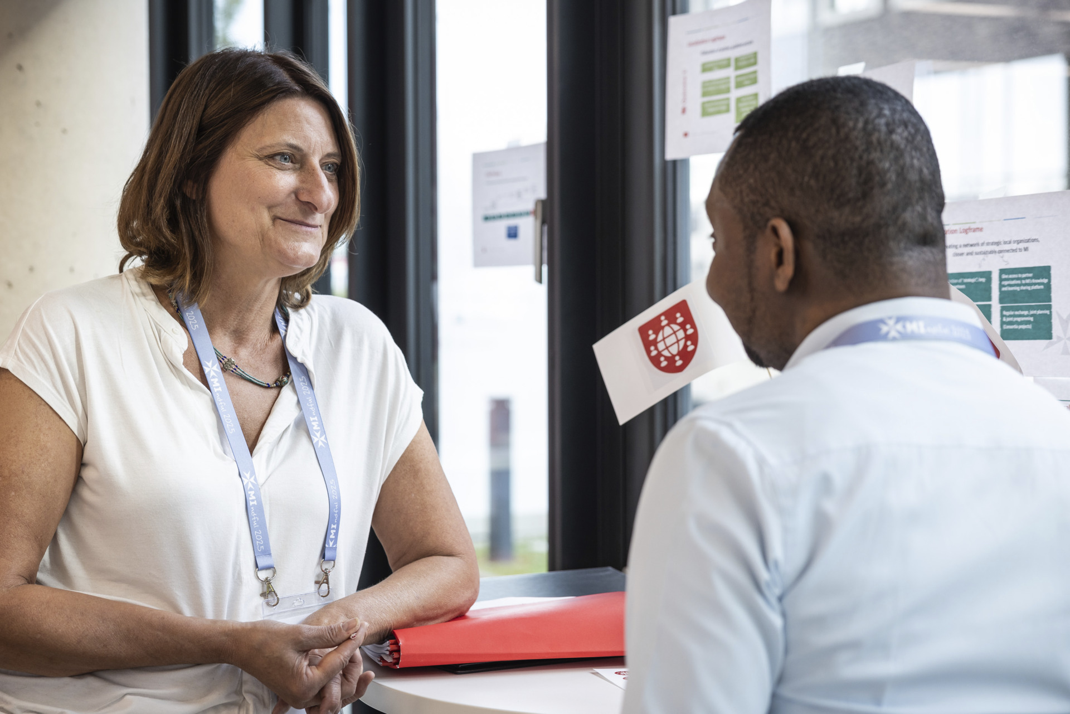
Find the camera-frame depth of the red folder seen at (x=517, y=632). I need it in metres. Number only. 1.43
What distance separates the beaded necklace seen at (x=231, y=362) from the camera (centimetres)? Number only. 158
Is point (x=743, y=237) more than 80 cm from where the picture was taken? yes
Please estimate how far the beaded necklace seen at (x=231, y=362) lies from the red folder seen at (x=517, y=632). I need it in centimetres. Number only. 45
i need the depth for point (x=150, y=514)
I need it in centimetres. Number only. 145
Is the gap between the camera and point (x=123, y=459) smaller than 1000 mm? no
